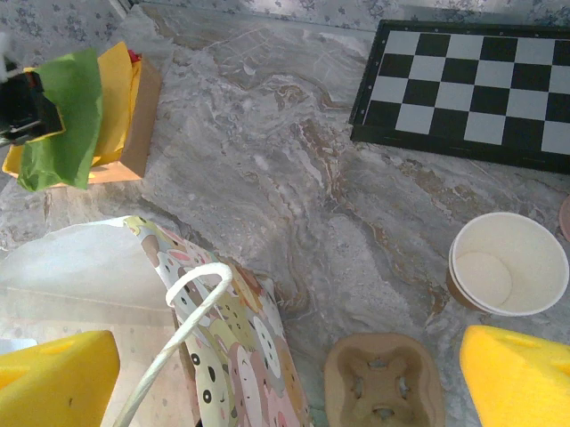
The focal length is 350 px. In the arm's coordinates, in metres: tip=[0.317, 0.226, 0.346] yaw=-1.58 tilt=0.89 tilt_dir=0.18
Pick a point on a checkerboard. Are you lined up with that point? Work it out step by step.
Checkerboard: pixel (474, 91)
Going straight down, the gripper lands at: (356, 363)
Gap right in the picture ≈ 0.175 m
Gap up in the picture ≈ 0.305 m
Picture right, in the arm's axes = (cos(yaw), sin(yaw)) = (cos(-1.58), sin(-1.58)) = (-0.009, -1.000)
Picture up, in the arm's axes = (-sin(yaw), cos(yaw)) = (1.000, -0.009)
Move = gap right × picture right + gap up × picture up = 0.175 × (-0.009, -1.000) + 0.305 × (1.000, -0.009) = (0.303, -0.178) m
Goal = tip + move = (0.317, 0.226) + (0.303, -0.178) = (0.620, 0.048) m
Distance to move = √(0.303² + (-0.178)²) = 0.351 m
Lined up (within 0.02 m)? 0.351 ≥ 0.02, so no
